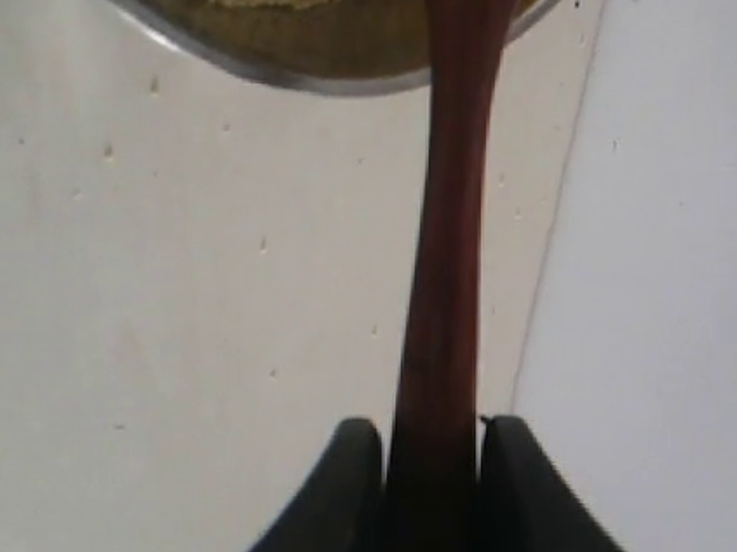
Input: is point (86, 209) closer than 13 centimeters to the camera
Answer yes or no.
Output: No.
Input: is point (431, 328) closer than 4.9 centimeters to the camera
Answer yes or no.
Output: No.
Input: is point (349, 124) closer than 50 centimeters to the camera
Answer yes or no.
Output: Yes.
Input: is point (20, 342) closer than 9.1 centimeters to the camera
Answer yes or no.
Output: No.
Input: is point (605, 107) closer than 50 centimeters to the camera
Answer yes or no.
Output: Yes.
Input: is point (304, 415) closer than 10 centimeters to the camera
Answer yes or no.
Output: No.
